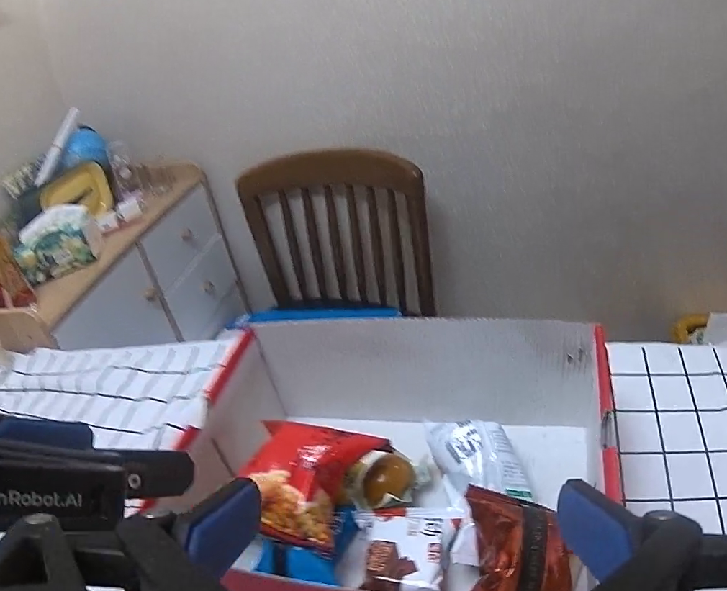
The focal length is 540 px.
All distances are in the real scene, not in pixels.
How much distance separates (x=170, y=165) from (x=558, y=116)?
0.865 m

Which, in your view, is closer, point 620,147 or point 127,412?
point 127,412

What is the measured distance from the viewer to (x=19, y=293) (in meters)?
0.769

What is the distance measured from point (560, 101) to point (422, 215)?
368mm

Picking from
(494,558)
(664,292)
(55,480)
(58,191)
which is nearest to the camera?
(55,480)

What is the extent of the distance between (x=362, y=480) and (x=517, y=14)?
35.87 inches

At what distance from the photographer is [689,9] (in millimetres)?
798

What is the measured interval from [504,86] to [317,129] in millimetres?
397

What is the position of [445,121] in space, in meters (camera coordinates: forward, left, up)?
(1.049, -0.160, 0.359)

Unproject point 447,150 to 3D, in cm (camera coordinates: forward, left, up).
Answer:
(108.1, -16.9, 30.5)

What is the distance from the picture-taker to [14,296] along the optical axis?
76.0 centimetres

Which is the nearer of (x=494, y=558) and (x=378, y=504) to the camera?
(x=494, y=558)

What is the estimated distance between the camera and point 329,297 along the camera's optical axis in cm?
128.9

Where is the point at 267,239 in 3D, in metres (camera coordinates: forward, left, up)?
(1.248, 0.226, 0.134)

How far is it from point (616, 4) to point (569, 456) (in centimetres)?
88.8

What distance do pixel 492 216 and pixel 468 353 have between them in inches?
31.50

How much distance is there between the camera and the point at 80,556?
7.5 cm

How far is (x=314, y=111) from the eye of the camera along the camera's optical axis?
108.7 cm

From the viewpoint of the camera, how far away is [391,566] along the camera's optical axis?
0.998 feet

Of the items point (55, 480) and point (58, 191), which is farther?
point (58, 191)

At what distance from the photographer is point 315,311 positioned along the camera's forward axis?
1.218m

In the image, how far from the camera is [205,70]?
1.070 meters

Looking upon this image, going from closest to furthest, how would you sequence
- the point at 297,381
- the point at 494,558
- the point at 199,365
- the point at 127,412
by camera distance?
the point at 494,558
the point at 297,381
the point at 127,412
the point at 199,365
